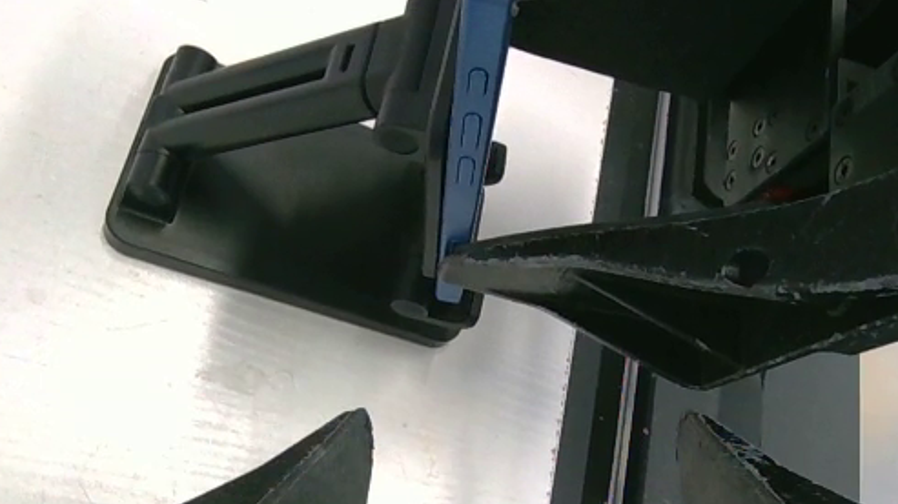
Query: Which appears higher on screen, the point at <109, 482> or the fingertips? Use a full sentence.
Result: In the picture, the fingertips appear higher than the point at <109, 482>.
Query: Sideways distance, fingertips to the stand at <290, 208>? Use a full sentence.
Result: The horizontal offset in the image from the tool tip to the stand at <290, 208> is 3.0 inches left.
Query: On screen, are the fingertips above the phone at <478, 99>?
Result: No.
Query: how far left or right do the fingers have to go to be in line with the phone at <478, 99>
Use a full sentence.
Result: The side offset from the fingertips to the phone at <478, 99> works out to 0.3 inches left.
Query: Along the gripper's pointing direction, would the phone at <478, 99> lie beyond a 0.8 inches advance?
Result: Yes.
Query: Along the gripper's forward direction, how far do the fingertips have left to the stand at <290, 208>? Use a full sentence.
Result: In the gripper's forward direction, the gap from the tips to the stand at <290, 208> measures 3.9 inches.
